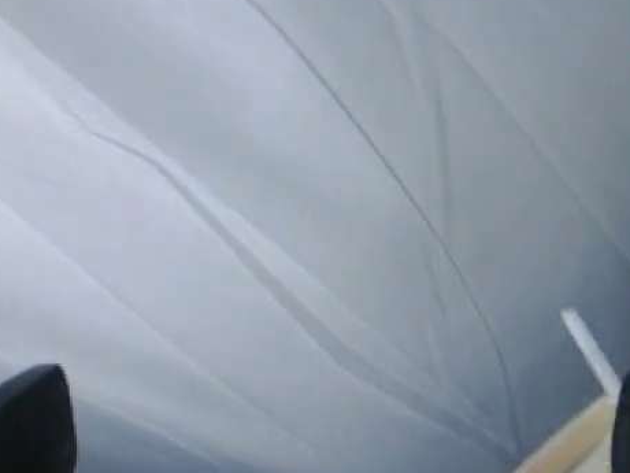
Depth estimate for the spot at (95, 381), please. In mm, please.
It's roughly 679mm from the lens.
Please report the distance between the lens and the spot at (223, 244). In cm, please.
Roughly 64.4cm.
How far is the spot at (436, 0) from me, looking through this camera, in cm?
Maybe 61.7cm.
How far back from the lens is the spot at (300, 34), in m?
The camera is 0.597m from the spot at (300, 34).
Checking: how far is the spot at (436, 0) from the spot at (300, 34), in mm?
roughly 131mm
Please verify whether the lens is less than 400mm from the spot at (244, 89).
no
